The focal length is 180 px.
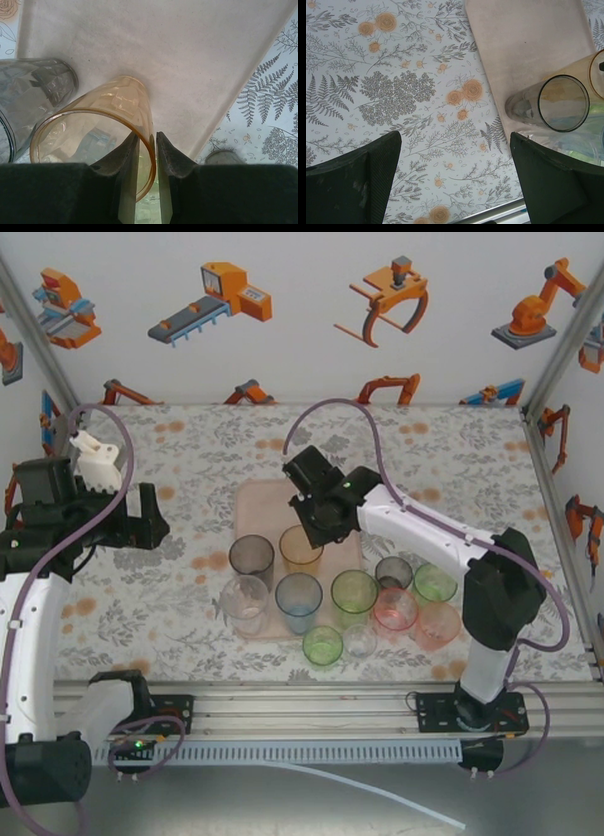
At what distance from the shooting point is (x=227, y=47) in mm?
217

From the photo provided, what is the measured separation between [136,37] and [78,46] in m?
0.073

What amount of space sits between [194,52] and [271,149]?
190 mm

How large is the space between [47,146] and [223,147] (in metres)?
0.236

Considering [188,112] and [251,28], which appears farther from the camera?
[188,112]

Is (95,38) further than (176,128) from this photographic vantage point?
No

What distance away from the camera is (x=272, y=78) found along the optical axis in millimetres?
232

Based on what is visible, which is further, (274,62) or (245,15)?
(274,62)

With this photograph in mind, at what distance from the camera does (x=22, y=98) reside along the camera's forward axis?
0.426 ft

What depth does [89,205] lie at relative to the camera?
0.037 metres

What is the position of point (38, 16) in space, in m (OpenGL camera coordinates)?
(-0.129, 0.110, -0.211)

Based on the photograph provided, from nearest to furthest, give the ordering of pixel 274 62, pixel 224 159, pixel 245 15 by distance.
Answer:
pixel 245 15, pixel 274 62, pixel 224 159

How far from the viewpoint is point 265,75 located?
0.231m

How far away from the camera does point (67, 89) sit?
21.0 cm

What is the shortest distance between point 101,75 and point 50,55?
0.221 ft

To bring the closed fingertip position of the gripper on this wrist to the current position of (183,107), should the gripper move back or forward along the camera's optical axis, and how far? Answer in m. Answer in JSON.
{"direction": "forward", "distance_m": 0.100}

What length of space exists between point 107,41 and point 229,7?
144mm

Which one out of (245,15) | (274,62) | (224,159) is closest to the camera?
(245,15)

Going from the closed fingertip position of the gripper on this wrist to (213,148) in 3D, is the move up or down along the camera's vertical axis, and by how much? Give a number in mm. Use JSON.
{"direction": "down", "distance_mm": 37}

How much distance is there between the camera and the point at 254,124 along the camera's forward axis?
0.259 meters

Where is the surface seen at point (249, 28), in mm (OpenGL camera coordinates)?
(114, 95, -208)

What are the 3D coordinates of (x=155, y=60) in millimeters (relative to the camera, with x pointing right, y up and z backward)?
(7, 63, -226)

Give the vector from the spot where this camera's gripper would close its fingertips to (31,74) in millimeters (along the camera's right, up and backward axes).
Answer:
(-99, 51, -4)

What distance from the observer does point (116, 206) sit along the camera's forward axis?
5.9cm

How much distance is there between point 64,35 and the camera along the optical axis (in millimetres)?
218

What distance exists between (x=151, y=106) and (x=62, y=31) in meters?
0.143

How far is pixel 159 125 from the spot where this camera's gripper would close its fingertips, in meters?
0.113
